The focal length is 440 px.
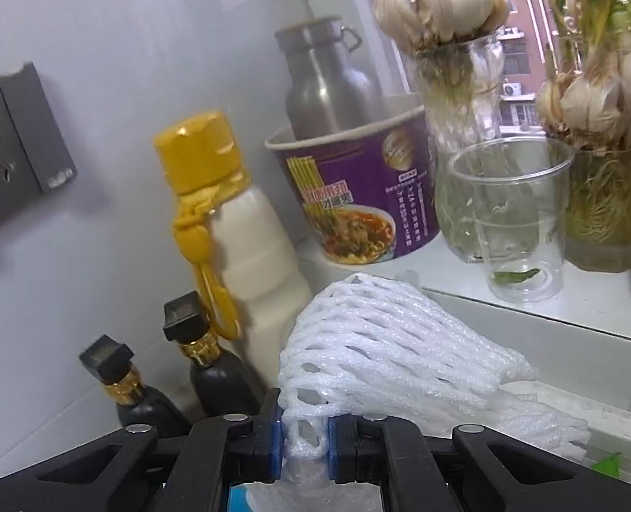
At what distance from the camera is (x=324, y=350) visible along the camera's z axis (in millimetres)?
125

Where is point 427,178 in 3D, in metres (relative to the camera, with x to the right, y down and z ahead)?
(0.079, -0.056, 0.307)

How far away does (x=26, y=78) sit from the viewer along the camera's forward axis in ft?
0.741

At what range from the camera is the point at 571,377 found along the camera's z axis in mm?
222

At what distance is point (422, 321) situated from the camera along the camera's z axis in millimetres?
137

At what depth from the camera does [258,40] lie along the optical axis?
344mm

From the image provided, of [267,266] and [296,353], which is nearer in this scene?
[296,353]

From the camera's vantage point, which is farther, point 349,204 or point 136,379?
point 349,204

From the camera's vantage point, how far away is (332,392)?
11.6cm

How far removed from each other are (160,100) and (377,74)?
0.542 feet

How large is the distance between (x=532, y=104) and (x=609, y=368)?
0.160m

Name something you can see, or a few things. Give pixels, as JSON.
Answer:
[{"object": "foam net", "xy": [384, 344]}]

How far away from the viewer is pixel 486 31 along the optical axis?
216 millimetres

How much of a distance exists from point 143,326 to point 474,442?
0.288m

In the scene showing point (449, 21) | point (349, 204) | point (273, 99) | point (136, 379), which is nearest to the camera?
point (449, 21)

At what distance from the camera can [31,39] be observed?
229 mm

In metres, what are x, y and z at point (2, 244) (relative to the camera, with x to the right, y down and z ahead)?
(-0.206, -0.012, 0.241)

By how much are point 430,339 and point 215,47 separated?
29.3 cm
